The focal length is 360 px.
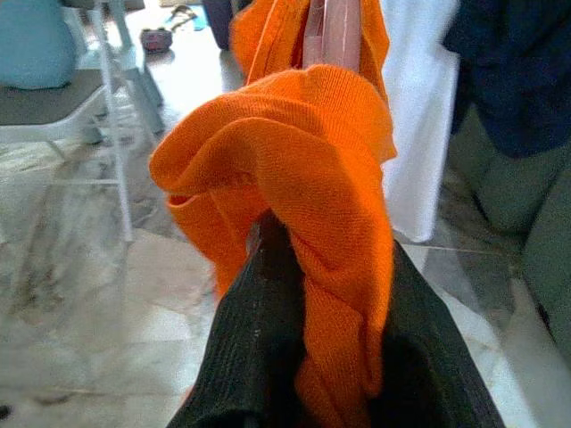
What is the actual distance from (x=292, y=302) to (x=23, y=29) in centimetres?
114.9

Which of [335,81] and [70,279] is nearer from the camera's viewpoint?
[335,81]

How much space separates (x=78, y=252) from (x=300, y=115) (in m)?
1.201

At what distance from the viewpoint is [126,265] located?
40.92 inches

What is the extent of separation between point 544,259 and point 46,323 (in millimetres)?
1225

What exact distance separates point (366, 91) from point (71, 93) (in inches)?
42.47

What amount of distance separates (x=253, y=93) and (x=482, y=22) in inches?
23.71

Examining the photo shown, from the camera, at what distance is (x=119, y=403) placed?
79.6cm

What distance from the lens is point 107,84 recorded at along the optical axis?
98.1 centimetres

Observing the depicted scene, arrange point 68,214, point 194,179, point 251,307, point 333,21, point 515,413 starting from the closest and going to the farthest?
point 251,307
point 194,179
point 333,21
point 515,413
point 68,214

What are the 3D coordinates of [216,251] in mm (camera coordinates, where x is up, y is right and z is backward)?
(-13, -22, -113)

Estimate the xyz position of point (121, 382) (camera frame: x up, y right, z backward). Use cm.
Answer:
(-40.2, -37.8, -82.1)

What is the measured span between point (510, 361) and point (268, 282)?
3.209 ft

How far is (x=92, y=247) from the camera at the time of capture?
1.092 metres

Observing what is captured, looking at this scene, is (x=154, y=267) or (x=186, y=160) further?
(x=154, y=267)

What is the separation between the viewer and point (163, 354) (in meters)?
0.855

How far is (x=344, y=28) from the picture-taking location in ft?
0.356

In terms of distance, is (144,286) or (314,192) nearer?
(314,192)

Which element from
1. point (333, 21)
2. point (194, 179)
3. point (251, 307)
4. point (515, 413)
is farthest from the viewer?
point (515, 413)

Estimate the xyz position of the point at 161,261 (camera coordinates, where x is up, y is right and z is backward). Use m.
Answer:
(-0.156, -0.362, -1.043)

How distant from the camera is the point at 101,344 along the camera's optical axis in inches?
34.52

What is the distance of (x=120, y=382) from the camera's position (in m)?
0.820

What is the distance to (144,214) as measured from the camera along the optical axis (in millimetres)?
1188
